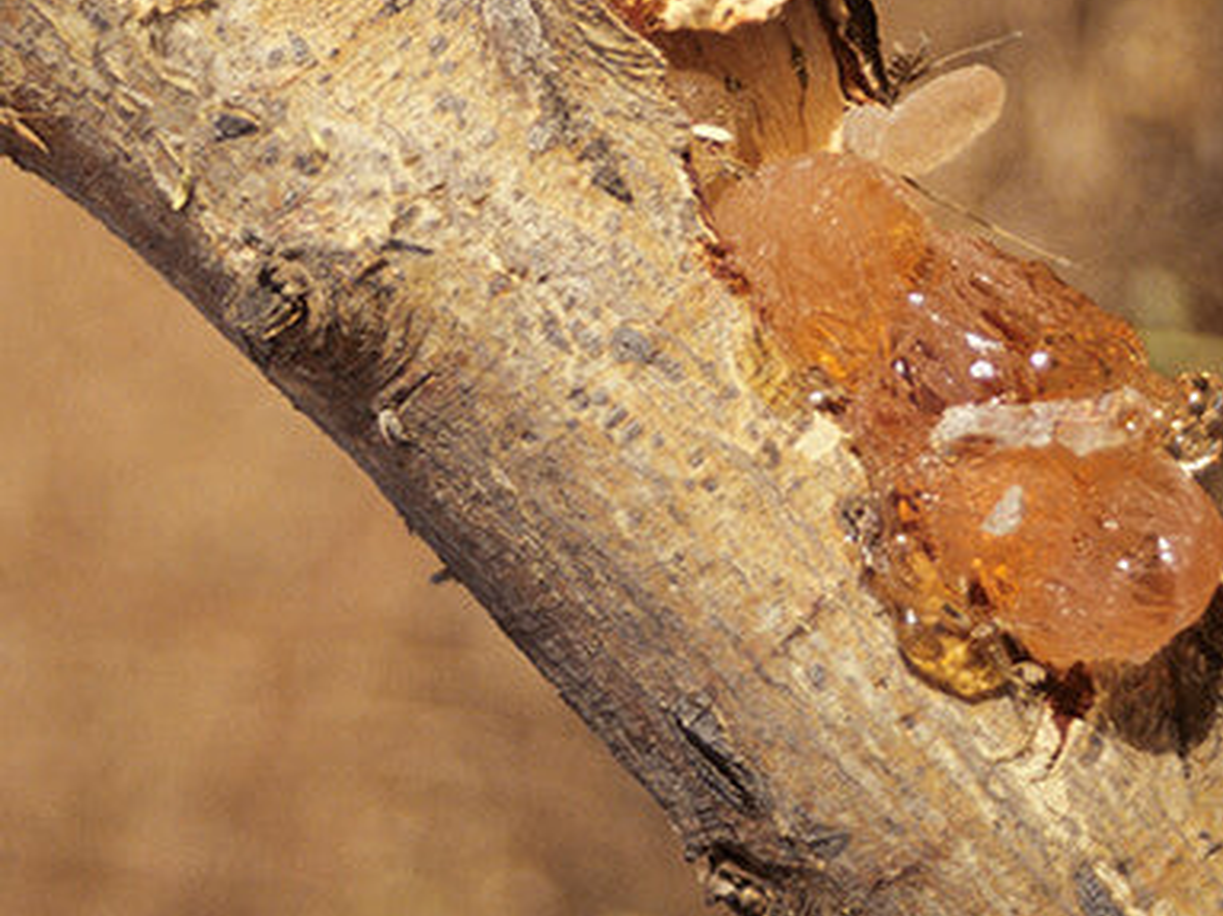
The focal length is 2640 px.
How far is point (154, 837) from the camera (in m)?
0.214
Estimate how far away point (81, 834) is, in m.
0.212
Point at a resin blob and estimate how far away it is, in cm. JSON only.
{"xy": [985, 429], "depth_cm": 15.8}
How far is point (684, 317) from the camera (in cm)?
15.8
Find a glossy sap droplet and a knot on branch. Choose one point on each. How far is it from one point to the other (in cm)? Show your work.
Glossy sap droplet: pixel (1077, 547), depth ≈ 15.6 cm
Knot on branch: pixel (771, 901), depth ≈ 16.0 cm
Offset across the image ≈ 2.9 cm
Depth offset = 16.0 − 15.6 = 0.4 cm
Distance = √(offset across the image² + depth offset²) = √(2.9² + 0.4²) = 2.9 cm
